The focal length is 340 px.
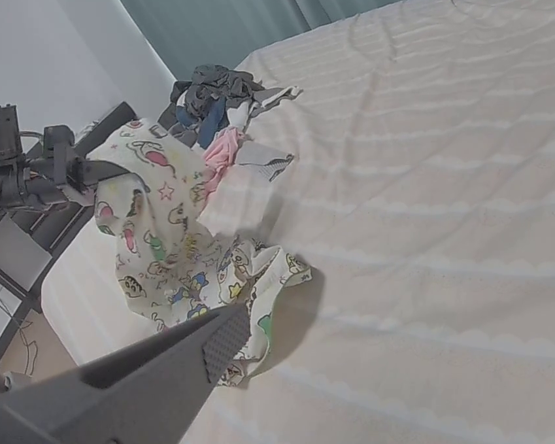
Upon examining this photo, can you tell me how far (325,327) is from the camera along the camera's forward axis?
1.295ft

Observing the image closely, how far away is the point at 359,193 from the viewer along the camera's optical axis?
499mm

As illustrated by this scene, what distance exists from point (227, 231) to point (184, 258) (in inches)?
4.36

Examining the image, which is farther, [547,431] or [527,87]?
[527,87]

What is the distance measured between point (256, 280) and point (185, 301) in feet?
0.459

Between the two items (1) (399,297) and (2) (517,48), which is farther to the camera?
(2) (517,48)

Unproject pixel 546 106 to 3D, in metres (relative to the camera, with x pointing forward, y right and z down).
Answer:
(0.341, 0.358, -0.145)

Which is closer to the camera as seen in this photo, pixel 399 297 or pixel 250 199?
pixel 399 297

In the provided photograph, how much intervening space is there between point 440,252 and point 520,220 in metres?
0.095

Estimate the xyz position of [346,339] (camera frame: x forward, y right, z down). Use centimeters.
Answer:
(36.8, 6.9, 12.9)

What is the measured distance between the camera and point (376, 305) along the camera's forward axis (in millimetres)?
368

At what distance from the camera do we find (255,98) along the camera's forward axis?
1026 millimetres

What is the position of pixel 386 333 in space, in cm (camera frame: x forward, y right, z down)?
(34.1, 10.5, 11.8)

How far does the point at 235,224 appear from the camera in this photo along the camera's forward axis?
0.651m

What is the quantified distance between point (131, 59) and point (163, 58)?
0.839ft

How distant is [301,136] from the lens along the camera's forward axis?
711 mm

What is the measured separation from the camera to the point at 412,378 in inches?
11.64

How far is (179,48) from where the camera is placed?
244.2 cm

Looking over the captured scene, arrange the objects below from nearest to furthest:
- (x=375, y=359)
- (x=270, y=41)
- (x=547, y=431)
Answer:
(x=547, y=431) < (x=375, y=359) < (x=270, y=41)

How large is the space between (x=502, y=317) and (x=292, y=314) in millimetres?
250

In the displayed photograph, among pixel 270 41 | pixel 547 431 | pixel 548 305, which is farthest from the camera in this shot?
pixel 270 41

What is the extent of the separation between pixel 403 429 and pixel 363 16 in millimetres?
1338

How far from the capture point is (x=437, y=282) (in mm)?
332
